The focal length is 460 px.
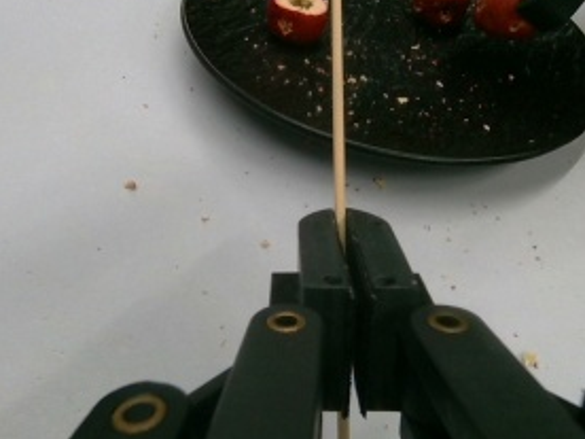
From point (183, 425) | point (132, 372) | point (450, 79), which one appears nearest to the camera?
point (183, 425)

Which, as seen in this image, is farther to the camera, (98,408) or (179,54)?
(179,54)

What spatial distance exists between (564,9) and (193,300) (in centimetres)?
20.2

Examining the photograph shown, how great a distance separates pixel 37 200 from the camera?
16.6 cm

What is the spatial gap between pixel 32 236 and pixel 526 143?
187 mm

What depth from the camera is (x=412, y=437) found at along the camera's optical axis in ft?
0.240

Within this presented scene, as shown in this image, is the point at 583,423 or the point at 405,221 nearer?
the point at 583,423

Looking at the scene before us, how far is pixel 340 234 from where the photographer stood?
0.100 m

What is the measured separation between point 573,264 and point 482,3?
0.141 m

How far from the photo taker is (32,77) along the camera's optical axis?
0.208 m

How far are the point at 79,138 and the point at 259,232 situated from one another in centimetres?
8.6

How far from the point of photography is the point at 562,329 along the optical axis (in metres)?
0.155

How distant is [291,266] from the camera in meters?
0.159

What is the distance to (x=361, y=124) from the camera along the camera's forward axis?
0.187 metres

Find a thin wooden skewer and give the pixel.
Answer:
(335, 96)

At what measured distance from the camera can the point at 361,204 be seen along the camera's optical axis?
181 mm

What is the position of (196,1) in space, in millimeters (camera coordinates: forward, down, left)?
(221, -105, 46)

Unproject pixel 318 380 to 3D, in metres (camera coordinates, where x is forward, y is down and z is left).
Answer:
(0.060, 0.021, -0.003)
